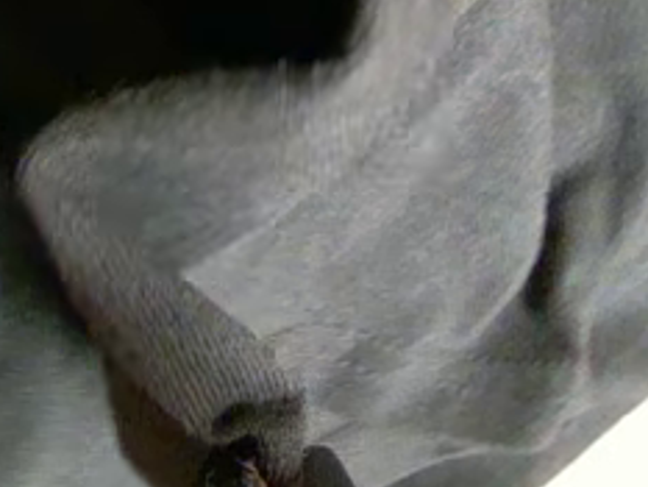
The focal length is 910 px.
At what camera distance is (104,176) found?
0.401ft

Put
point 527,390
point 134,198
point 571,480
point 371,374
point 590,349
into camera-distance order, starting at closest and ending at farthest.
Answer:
point 134,198, point 371,374, point 527,390, point 590,349, point 571,480

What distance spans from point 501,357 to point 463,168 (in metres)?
0.057

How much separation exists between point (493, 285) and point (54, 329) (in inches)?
3.40

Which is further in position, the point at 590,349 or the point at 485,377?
the point at 590,349

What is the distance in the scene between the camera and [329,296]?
161 millimetres

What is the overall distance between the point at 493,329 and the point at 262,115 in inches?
3.58

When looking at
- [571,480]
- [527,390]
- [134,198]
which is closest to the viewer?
[134,198]

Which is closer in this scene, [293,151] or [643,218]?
[293,151]

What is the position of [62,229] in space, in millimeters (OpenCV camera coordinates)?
(-36, -2, 123)

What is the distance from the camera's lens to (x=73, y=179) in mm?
121

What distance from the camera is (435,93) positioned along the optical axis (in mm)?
142

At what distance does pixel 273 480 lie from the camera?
0.088 metres

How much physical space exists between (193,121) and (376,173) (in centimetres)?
3.6

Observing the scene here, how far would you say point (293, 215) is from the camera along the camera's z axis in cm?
14.2

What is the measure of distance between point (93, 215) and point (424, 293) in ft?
0.235

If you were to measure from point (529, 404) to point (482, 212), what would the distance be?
5.7 centimetres

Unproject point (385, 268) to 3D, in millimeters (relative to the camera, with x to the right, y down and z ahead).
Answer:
(11, 4, 164)

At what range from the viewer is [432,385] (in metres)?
0.194

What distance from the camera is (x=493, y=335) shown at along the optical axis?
0.195 metres

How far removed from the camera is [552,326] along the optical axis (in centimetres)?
20.0

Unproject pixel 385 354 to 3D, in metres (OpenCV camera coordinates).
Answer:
(0.012, 0.021, 0.180)

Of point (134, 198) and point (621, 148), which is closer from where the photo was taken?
point (134, 198)
